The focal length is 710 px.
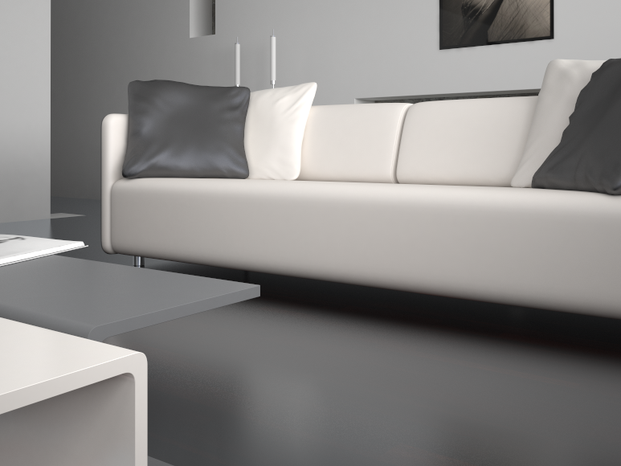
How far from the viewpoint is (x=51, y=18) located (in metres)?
7.21

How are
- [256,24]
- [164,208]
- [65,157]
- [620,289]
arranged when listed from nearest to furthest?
[620,289]
[164,208]
[256,24]
[65,157]

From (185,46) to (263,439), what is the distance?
529cm

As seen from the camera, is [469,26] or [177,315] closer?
[177,315]

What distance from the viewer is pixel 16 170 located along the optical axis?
482 centimetres

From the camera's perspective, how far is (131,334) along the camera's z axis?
1.96m

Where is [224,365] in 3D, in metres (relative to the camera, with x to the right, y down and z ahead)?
(-0.20, 0.31, 1.70)

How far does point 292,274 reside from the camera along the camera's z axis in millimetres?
2503

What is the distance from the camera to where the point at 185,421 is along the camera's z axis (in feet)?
4.46

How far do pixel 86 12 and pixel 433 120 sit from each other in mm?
5212

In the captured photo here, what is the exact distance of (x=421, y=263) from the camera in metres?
2.21

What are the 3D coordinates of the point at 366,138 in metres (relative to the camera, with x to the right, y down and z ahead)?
(0.24, -0.39, 2.95)

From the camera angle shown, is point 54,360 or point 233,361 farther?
point 233,361

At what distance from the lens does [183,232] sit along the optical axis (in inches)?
108

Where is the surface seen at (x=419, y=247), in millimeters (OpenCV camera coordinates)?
(333, 42, 2205)

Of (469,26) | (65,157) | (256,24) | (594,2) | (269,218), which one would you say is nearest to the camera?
(269,218)

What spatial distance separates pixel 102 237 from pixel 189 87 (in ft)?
2.51

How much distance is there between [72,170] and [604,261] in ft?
20.4

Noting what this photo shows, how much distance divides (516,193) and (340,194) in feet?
1.87

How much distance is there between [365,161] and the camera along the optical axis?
115 inches

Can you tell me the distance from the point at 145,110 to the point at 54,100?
480 centimetres

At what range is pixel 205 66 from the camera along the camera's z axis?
5.95 m

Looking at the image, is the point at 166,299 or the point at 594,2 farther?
the point at 594,2
